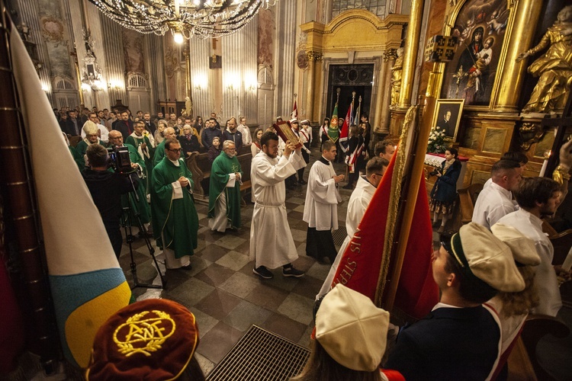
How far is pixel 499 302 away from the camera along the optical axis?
1454 millimetres

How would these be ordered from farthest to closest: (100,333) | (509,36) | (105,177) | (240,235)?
(509,36) > (240,235) > (105,177) > (100,333)

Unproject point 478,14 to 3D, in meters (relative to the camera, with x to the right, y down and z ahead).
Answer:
(5.21, -4.78, 7.68)

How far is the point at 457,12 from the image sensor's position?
8.13 m

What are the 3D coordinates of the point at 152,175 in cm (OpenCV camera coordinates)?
(-191, -21, 408)

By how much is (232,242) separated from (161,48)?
59.1 ft

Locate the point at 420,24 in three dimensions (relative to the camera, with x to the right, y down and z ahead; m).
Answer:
(4.57, -5.64, 9.64)

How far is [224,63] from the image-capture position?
1168cm

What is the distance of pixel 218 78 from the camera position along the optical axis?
12.5 meters

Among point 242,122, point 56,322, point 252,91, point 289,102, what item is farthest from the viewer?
point 289,102

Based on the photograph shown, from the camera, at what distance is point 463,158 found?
695 cm

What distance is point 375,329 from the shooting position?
92cm

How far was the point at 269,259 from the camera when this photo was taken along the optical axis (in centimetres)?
410

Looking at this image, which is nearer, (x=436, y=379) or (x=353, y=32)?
(x=436, y=379)

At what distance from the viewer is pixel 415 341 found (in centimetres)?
121

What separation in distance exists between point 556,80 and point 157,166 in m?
8.19

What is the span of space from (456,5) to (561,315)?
826 centimetres

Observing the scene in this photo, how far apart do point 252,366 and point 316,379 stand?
2.13 meters

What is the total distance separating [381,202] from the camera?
1.61 metres

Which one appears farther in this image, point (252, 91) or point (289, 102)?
point (289, 102)

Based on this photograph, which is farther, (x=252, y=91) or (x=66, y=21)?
(x=66, y=21)

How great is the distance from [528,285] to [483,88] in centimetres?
815

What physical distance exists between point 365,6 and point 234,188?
39.3 ft
